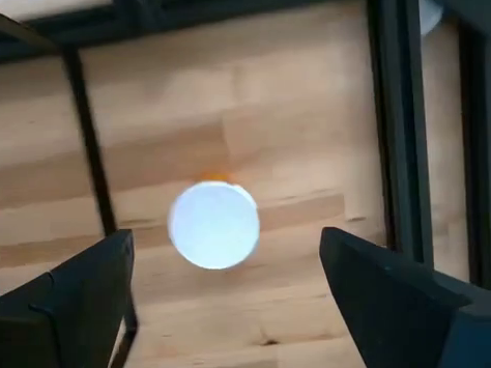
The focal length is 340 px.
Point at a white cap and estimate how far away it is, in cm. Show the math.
Location: (212, 216)
Edges: (168, 225), (259, 225)
Apparent size = 259 - 168 = 91 px
Actual size ~ 4.6 cm
Distance from the camera = focal length * actual size / apparent size = 340 * 4.6 / 91 = 17.2 cm
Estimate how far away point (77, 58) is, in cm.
22.5
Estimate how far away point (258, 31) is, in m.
0.22
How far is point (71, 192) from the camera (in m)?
0.24
